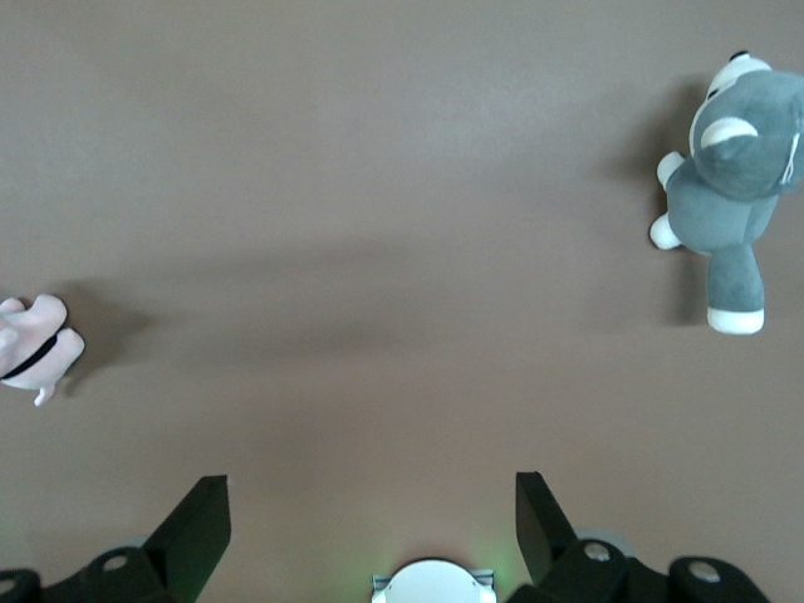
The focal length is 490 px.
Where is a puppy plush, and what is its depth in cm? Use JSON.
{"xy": [32, 346], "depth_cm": 57.8}
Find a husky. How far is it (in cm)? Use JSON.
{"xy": [729, 189], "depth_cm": 46.9}
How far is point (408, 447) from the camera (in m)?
0.68
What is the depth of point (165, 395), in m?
0.67
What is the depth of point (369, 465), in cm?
68.7
